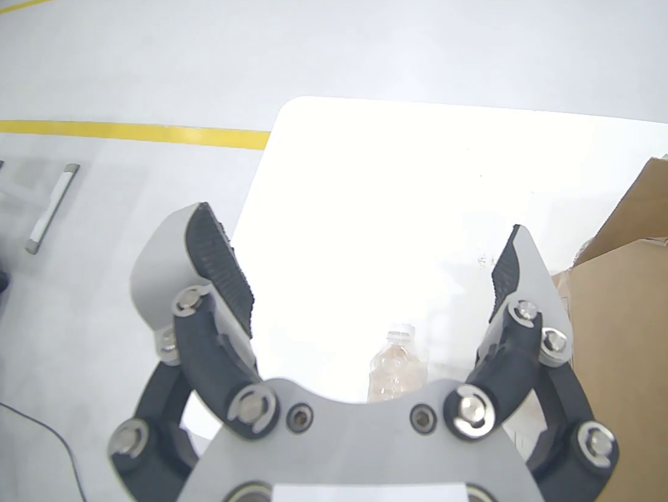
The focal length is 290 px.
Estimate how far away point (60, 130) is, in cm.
156.2
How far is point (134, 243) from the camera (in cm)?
121.9
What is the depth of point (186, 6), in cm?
179.7
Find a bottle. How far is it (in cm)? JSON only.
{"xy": [397, 372], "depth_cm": 36.2}
